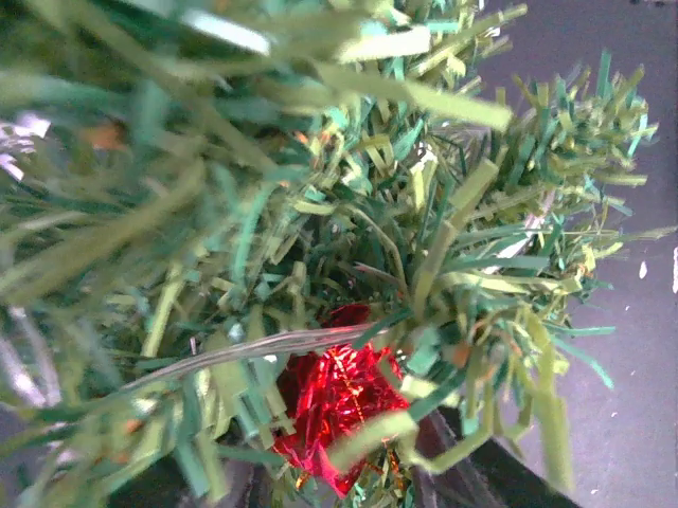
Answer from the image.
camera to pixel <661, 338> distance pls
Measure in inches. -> 14.5 in
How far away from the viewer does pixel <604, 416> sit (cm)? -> 35.3 cm
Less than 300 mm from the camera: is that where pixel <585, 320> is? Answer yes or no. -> no
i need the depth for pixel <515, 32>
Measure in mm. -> 483 mm
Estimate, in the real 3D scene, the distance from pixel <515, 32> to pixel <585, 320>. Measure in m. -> 0.340 m
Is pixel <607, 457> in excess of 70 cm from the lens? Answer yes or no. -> no
